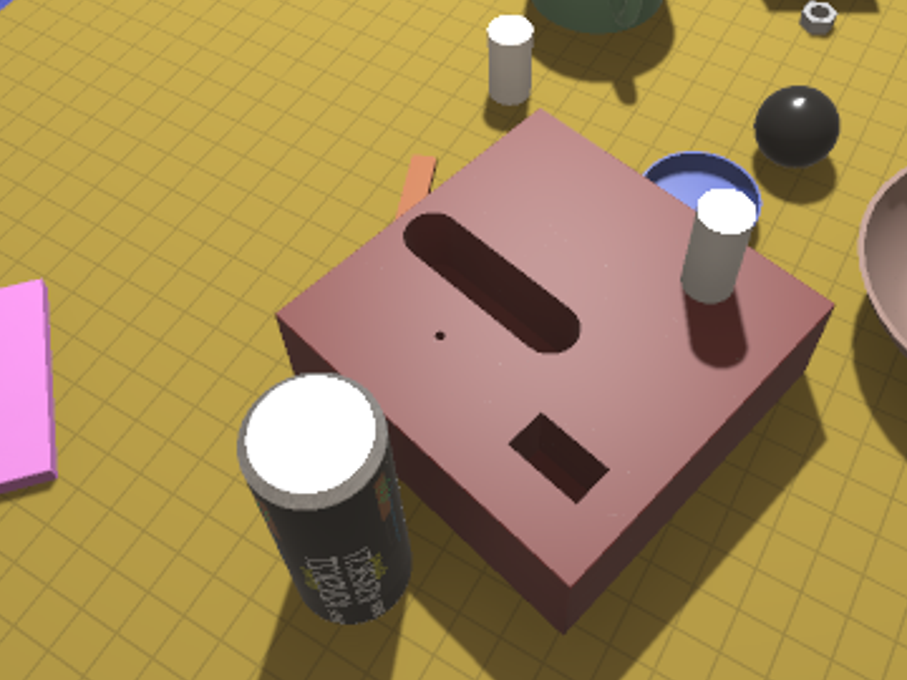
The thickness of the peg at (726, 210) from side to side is 0.025 metres.
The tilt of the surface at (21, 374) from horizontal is 0 degrees.
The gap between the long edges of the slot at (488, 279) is 0.028 metres.
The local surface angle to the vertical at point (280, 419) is 90 degrees.
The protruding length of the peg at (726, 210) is 0.053 metres.
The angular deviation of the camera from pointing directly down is 32 degrees.
